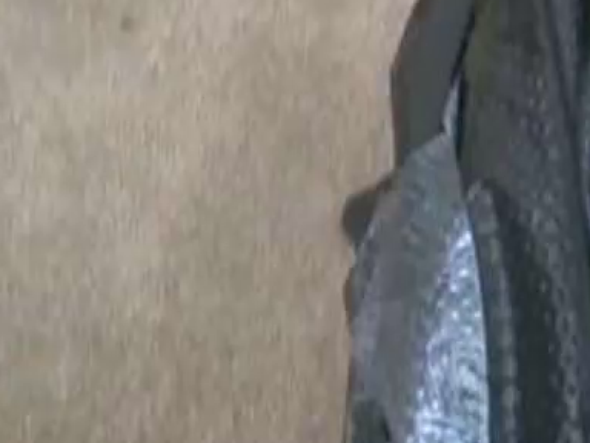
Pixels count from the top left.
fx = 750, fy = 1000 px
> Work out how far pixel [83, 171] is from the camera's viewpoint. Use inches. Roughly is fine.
around 14 inches
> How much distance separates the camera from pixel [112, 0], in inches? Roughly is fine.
around 15 inches
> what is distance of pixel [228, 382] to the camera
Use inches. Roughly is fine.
around 14 inches
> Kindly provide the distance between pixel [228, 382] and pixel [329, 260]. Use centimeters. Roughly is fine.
around 7 centimeters
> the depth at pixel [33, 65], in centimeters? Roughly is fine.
around 37 centimeters
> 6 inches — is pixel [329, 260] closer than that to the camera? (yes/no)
no
